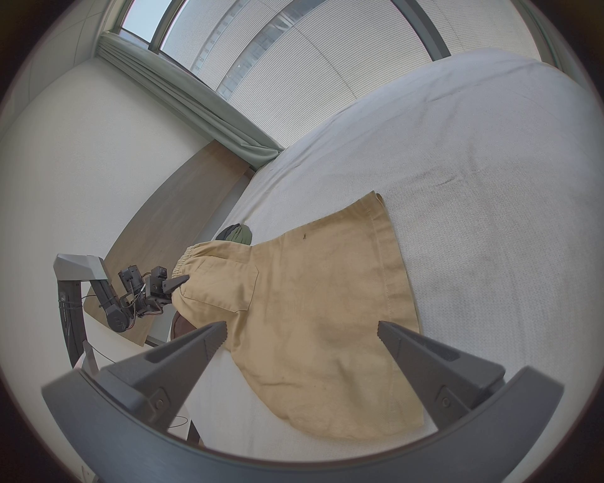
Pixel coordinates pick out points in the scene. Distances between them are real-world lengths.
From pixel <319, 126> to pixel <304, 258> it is 93.6 cm.
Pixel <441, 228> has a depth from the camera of 13.0 cm.
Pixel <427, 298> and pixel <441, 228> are 7.2 cm apart.
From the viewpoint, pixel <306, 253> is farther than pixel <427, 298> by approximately 14.8 cm.
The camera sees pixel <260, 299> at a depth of 27.5 cm.
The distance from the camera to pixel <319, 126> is 84.5 cm.
